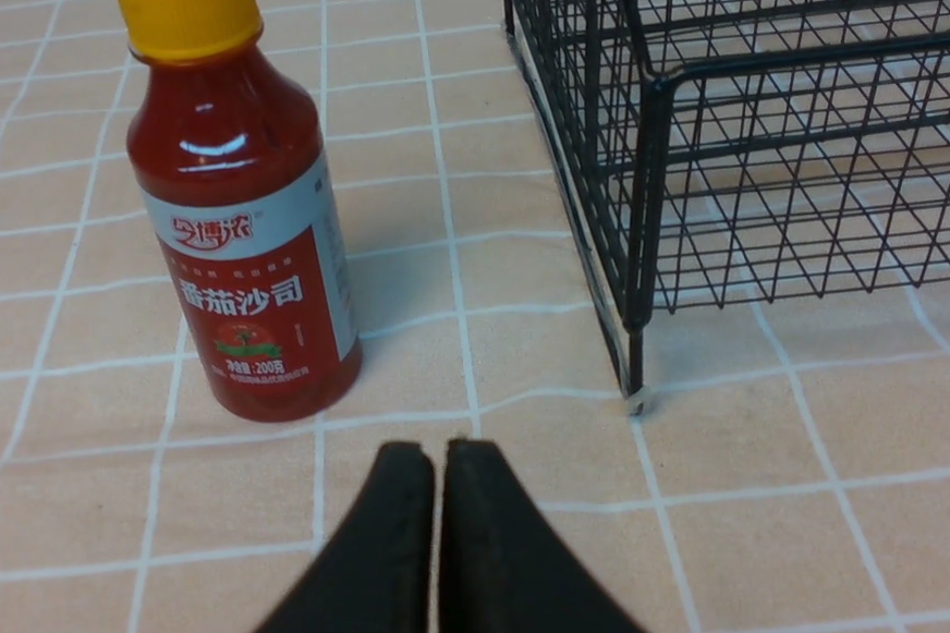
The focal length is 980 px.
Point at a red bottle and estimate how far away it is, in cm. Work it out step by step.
Location: (226, 154)
Opposite edges: (134, 169), (316, 108)
Apparent size = sqrt((316 - 134)^2 + (169 - 108)^2) = 192 px
Real size ≈ 4.9 cm
Distance = focal length * real size / apparent size = 980 * 4.9 / 192 = 25.0 cm
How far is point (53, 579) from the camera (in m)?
0.272
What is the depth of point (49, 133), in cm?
44.4
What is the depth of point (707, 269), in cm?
33.5
